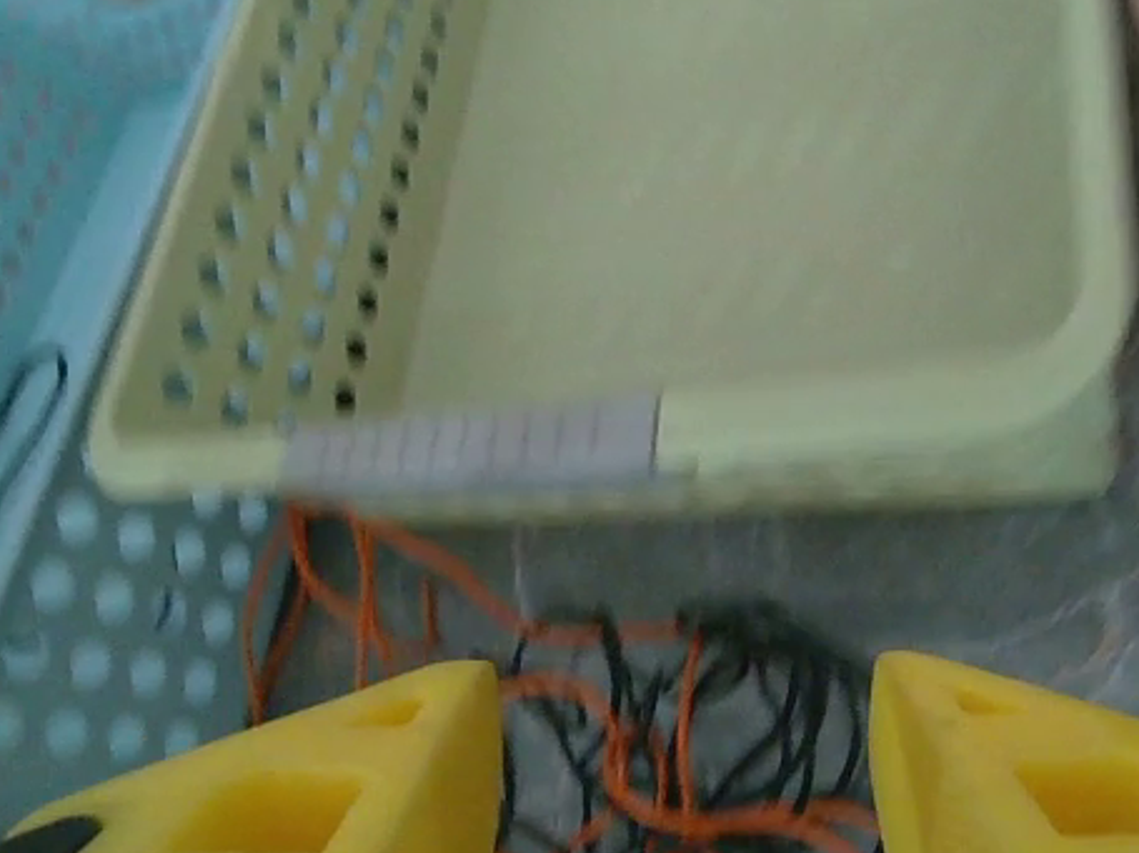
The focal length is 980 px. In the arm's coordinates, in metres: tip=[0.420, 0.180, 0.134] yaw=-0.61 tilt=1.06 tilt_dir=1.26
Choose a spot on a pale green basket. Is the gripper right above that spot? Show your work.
Pale green basket: at (659, 151)
Spot straight below the gripper: (969, 796)
Offset right in the image ~ -0.059 m
Offset up in the image ~ 0.168 m
Image right, in the arm's axes = (cos(yaw), sin(yaw)) = (cos(-0.61), sin(-0.61)) = (0.820, -0.573)
Image up, in the arm's axes = (-sin(yaw), cos(yaw)) = (0.573, 0.820)
Move = offset right * image right + offset up * image up = -0.059 * (0.820, -0.573) + 0.168 * (0.573, 0.820) = (0.048, 0.172) m
Goal = tip + move = (0.420, 0.180) + (0.048, 0.172) = (0.468, 0.352) m
Length of the move = sqrt(0.048**2 + 0.172**2) = 0.179 m
Lined up (within 0.02 m)? 0.179 >= 0.02, so no
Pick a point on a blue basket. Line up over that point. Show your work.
Blue basket: at (31, 133)
Spot straight below the gripper: (969, 796)
Offset right in the image ~ -0.339 m
Offset up in the image ~ 0.263 m
Image right, in the arm's axes = (cos(yaw), sin(yaw)) = (cos(-0.61), sin(-0.61)) = (0.820, -0.573)
Image up, in the arm's axes = (-sin(yaw), cos(yaw)) = (0.573, 0.820)
Move = offset right * image right + offset up * image up = -0.339 * (0.820, -0.573) + 0.263 * (0.573, 0.820) = (-0.127, 0.410) m
Goal = tip + move = (0.420, 0.180) + (-0.127, 0.410) = (0.293, 0.590) m
Length of the move = sqrt((-0.127)**2 + 0.410**2) = 0.429 m
Lined up before the move (within 0.02 m)? 0.429 >= 0.02, so no
